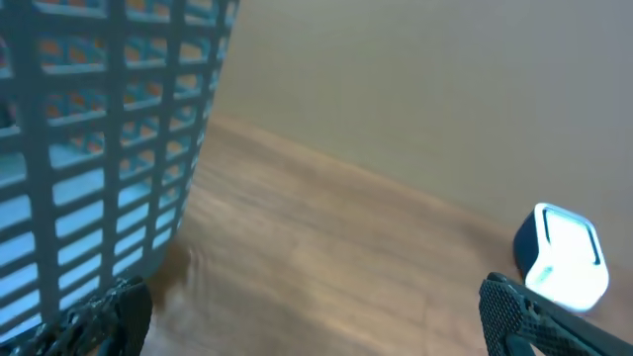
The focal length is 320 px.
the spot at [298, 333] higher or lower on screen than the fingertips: lower
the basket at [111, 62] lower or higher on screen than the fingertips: higher
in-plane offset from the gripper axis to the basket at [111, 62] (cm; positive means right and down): (-9, -6)
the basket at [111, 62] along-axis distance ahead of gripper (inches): 3
